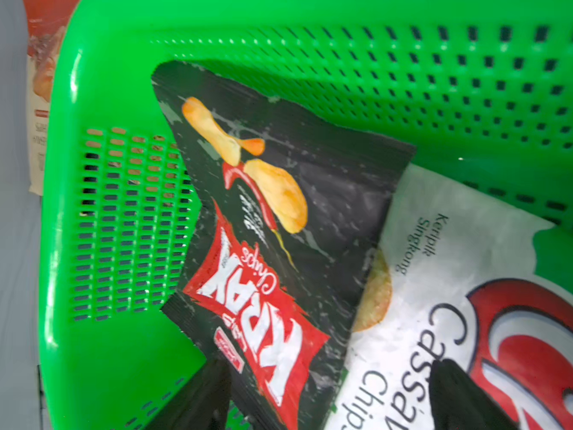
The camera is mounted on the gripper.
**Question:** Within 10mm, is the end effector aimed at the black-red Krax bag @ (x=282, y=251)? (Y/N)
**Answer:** N

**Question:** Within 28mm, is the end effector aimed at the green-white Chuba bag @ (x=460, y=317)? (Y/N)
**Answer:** N

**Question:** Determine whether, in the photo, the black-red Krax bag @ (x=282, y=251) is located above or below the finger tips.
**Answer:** above

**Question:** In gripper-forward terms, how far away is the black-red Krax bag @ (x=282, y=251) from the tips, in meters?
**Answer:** 0.055m

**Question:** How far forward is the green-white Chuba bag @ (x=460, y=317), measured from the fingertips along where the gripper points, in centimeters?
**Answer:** 3.3cm

